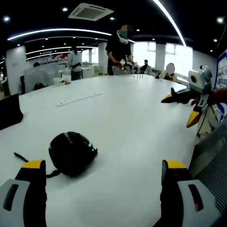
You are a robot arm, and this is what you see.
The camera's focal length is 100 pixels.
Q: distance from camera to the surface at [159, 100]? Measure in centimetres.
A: Approximately 65 centimetres
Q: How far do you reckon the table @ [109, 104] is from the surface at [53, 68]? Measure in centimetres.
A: Approximately 99 centimetres
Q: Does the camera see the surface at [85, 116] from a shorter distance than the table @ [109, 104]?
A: Yes
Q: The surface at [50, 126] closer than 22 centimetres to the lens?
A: No
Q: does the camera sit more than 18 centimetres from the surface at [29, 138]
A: Yes
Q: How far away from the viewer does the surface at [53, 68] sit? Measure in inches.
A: Approximately 39 inches
